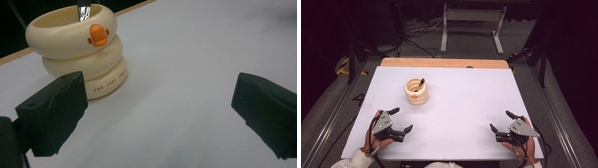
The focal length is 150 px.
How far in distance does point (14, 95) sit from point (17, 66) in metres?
0.101

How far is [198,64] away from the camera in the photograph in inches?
9.55

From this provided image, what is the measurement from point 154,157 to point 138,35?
274 millimetres

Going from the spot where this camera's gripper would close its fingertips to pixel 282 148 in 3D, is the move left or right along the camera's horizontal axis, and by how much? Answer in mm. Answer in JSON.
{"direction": "right", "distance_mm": 45}

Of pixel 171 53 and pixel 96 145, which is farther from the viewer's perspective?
pixel 171 53

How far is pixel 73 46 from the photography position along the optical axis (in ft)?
0.493

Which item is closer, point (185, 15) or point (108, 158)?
point (108, 158)

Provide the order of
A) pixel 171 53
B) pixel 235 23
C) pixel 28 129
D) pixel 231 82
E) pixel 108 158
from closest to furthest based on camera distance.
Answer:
pixel 28 129, pixel 108 158, pixel 231 82, pixel 171 53, pixel 235 23

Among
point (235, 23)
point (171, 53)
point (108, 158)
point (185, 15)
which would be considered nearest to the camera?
point (108, 158)

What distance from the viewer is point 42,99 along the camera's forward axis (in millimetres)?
60

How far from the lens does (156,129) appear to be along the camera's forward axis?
0.534 feet

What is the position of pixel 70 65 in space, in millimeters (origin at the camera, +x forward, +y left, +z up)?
(164, 84, 20)

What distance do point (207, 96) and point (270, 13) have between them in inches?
13.92

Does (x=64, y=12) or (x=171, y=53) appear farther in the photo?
(x=171, y=53)

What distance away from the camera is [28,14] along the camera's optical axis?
4.402 feet

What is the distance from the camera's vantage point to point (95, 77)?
0.600 feet

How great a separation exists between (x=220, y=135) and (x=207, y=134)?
0.041ft

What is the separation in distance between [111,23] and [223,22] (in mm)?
300

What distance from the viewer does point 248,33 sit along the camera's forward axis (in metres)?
0.307

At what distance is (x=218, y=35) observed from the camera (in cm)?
30.9

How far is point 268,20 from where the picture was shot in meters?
0.344

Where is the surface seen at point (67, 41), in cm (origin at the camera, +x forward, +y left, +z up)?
(14.7, 7.9, 4.1)

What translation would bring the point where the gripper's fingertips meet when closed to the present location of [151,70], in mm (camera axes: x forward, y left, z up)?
(132, 5, 24)

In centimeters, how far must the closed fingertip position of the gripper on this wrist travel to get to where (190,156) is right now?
7.5

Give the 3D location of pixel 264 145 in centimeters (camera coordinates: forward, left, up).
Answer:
(14.0, -10.7, -5.7)

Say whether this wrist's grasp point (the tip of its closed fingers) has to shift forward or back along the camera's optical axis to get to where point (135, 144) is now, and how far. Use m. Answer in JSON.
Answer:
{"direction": "forward", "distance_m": 0.041}

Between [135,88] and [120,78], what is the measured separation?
0.025 meters
